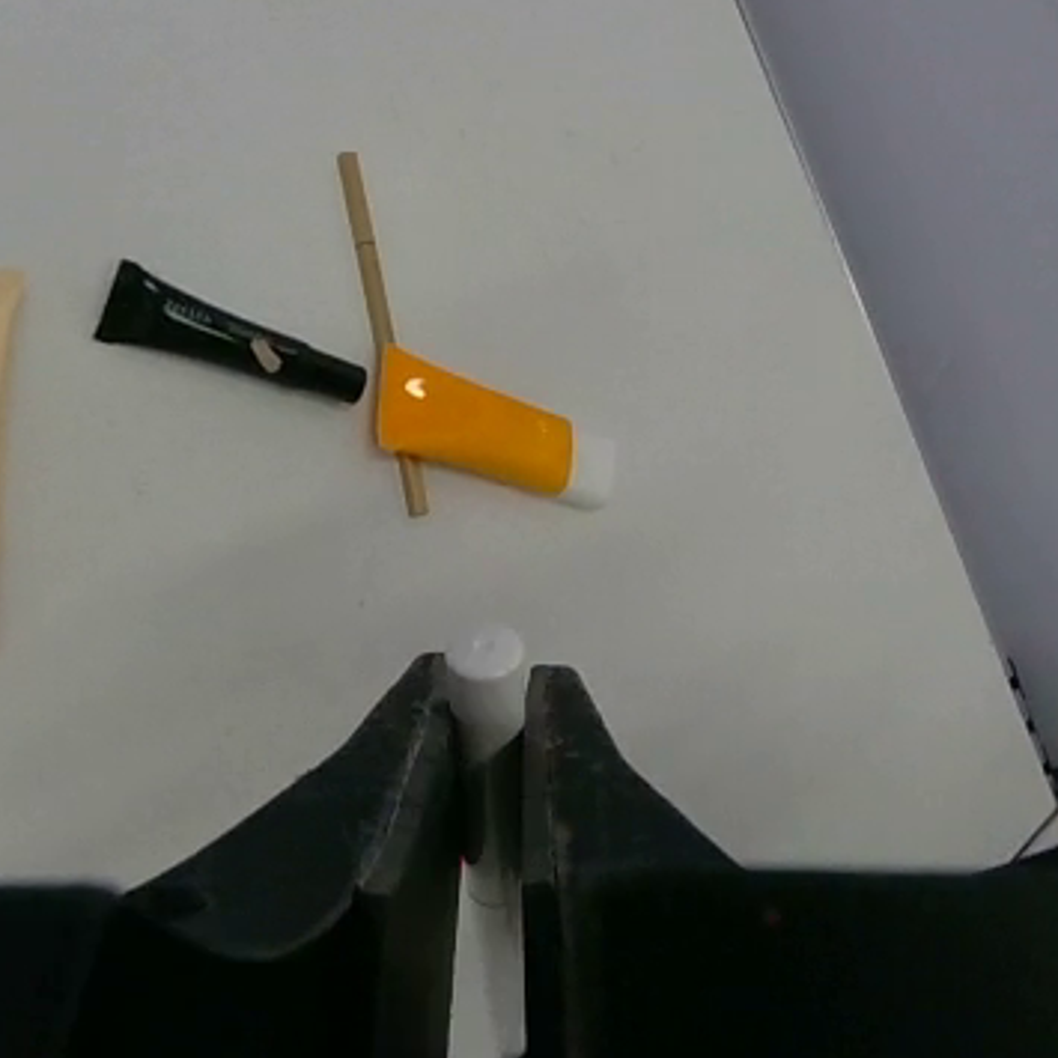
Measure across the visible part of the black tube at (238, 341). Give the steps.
Actual span ≈ 9.6 cm
Endpoints: (109, 299), (366, 384)
Span in the image = √((366 - 109)² + (384 - 299)²) = 271 px
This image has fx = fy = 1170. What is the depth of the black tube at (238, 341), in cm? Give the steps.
Depth = focal length × actual span / span in the image = 1170 × 9.6 / 271 = 41.4 cm
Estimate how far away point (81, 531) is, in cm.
38.0
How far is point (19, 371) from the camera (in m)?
0.378
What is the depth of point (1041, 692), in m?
0.743
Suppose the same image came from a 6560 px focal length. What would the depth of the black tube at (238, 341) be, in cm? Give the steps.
Depth = focal length × actual span / span in the image = 6560 × 9.6 / 271 = 232.4 cm
